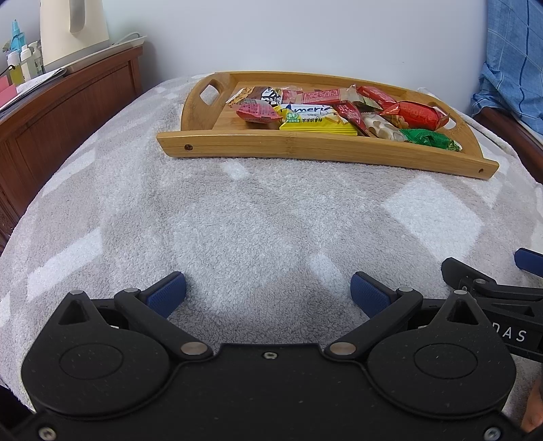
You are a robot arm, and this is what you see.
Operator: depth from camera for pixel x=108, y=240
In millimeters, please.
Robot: Close to 170 mm.
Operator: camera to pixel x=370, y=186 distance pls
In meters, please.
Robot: Roughly 0.208 m from the viewpoint.
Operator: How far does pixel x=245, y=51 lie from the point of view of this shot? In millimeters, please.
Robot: The camera is 552 mm from pixel x=245, y=51.
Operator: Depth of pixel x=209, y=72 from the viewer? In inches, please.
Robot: It's 23.4 in away.
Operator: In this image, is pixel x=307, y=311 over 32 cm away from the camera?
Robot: no
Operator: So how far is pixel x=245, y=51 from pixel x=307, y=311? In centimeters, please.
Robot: Just about 63.5 cm.
